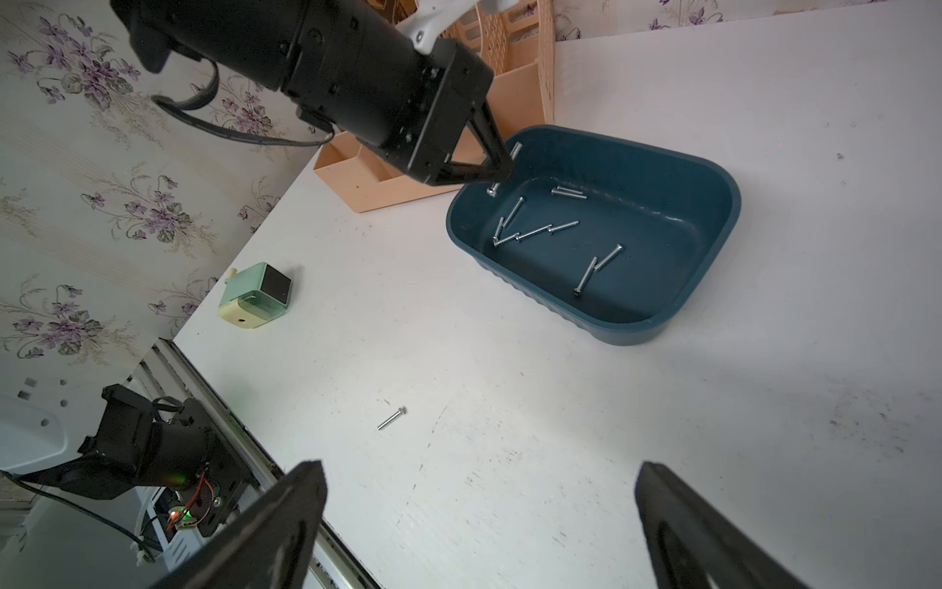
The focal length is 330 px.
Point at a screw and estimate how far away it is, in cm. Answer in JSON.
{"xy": [590, 268], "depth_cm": 33.3}
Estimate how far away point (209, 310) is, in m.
0.59
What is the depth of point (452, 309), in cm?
38.3
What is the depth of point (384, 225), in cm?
50.4
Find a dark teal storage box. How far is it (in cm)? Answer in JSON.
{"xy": [662, 205], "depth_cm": 32.7}
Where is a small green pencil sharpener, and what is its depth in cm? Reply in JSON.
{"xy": [253, 301], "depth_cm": 46.9}
